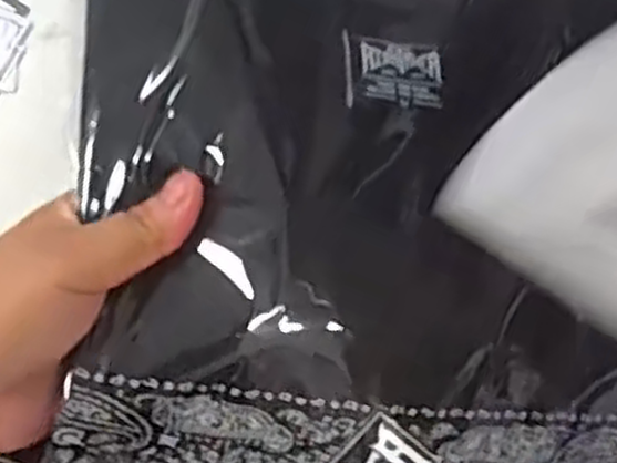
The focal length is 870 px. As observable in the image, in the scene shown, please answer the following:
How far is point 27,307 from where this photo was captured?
0.26m

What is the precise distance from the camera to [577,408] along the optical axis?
1.068ft

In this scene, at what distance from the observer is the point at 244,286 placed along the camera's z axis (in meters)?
0.28

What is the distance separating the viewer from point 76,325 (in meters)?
0.27

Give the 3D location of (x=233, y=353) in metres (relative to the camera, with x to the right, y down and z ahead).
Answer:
(-0.025, 0.040, 0.280)

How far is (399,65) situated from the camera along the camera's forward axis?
0.31m

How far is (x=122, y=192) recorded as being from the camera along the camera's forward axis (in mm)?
281

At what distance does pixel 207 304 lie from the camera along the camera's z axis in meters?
0.28

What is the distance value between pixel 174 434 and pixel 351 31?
151 millimetres

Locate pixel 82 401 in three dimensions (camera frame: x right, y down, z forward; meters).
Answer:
(-0.072, 0.055, 0.271)

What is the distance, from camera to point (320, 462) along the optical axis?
29.4 centimetres

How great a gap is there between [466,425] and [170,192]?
0.13m

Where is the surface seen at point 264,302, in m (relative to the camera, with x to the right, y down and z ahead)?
(-0.015, 0.024, 0.282)

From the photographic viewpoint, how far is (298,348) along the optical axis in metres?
0.28
